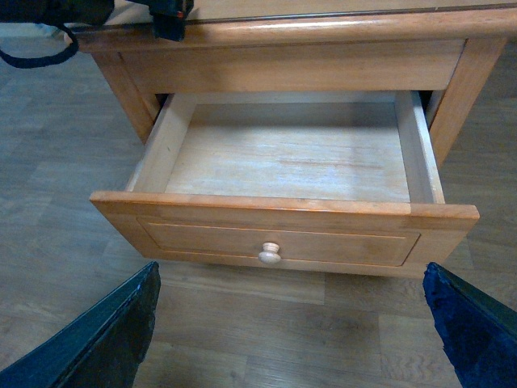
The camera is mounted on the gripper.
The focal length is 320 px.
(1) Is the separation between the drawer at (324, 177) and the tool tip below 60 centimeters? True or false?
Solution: true
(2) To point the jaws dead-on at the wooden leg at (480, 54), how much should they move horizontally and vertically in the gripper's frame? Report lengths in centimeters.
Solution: The alignment correction needed for the wooden leg at (480, 54) in the gripper frame is 21.2 centimeters right and 3.4 centimeters up.
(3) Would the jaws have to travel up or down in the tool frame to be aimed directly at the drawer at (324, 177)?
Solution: To aim directly at the drawer at (324, 177), the end effector must shift, in its own frame, down.
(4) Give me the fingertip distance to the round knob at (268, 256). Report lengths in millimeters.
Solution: Around 241 millimeters, I'd say.
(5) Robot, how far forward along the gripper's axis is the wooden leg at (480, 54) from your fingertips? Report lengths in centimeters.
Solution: About 27.2 centimeters.
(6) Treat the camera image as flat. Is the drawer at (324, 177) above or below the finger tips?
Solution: The drawer at (324, 177) appears above the finger tips in the camera image.
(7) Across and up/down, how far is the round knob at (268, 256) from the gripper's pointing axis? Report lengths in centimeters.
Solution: It's 0.1 centimeters right and 15.3 centimeters down in the gripper's frame.
